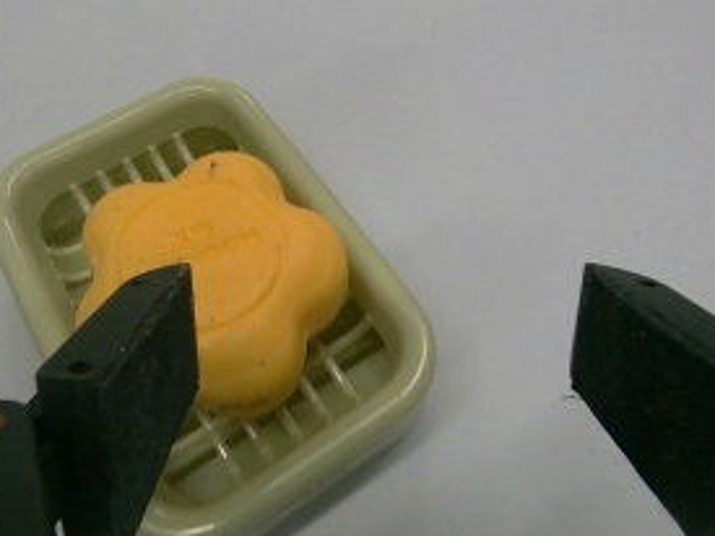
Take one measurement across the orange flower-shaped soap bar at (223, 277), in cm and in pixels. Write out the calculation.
Physical size ≈ 5.9 cm
Edge pixels: (104, 196), (308, 336)
Apparent size = √((308 - 104)² + (336 - 196)²) = 247 px
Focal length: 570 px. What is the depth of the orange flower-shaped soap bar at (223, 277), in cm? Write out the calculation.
Distance from the camera = focal length × physical size / apparent size = 570 × 5.9 / 247 = 13.6 cm
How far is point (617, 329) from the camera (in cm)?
8.5
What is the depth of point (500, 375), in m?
0.166
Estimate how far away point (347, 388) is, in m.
0.150
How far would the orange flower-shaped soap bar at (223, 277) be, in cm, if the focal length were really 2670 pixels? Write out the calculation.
Distance from the camera = focal length × physical size / apparent size = 2670 × 5.9 / 247 = 63.8 cm
